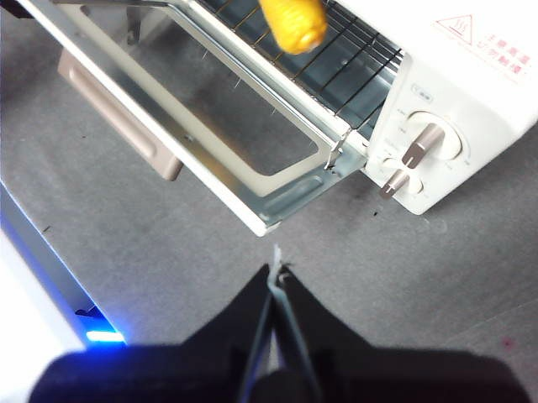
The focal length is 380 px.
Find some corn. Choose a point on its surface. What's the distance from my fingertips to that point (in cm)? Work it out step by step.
Where the fingertips would meet: pixel (275, 273), depth ≈ 13.4 cm
Corn: pixel (292, 23), depth ≈ 25.2 cm
Ahead = object depth - fingertip depth = 25.2 - 13.4 = 11.8 cm
Right of the fingertips ≈ 1.1 cm
Down from the fingertips ≈ -14.4 cm
Distance = √(ahead² + right² + down²) = √(11.8² + 1.1² + (-14.4)²) = 18.6 cm
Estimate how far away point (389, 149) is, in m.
0.275
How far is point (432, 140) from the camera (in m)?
0.213
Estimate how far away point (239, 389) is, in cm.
6.6
